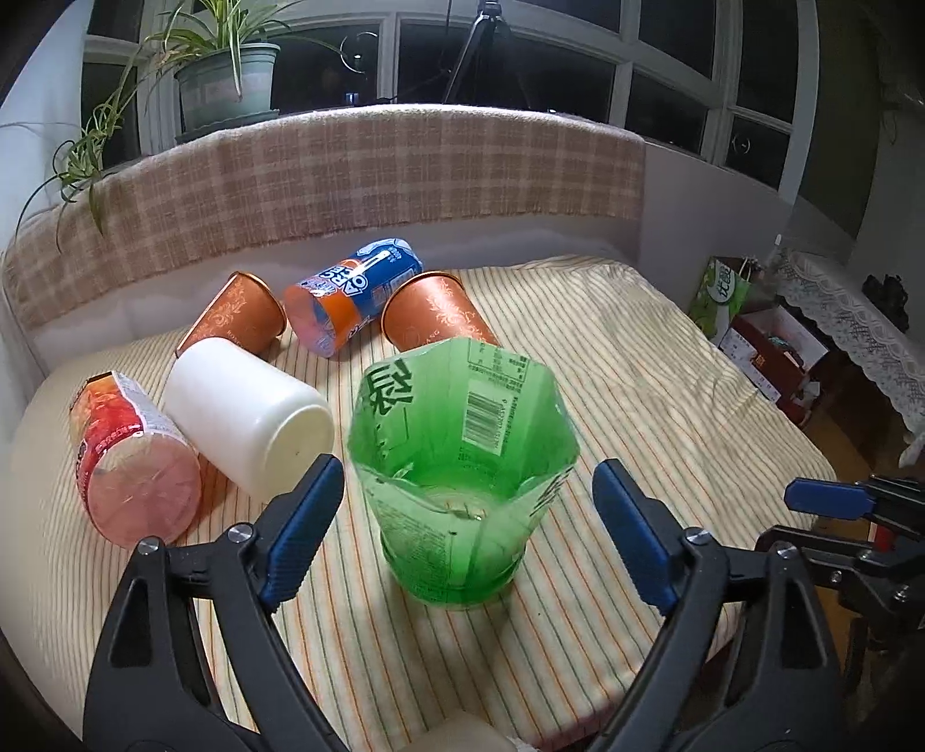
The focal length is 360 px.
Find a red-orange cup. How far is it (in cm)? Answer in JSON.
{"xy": [432, 309], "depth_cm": 23.1}
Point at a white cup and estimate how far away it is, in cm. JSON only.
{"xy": [252, 419], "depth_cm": 14.5}
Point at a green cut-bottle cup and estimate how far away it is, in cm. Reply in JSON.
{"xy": [463, 448], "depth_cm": 14.3}
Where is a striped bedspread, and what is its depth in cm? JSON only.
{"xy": [544, 662], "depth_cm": 12.3}
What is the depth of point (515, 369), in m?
0.113
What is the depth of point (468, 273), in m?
0.393
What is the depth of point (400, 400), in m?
0.116
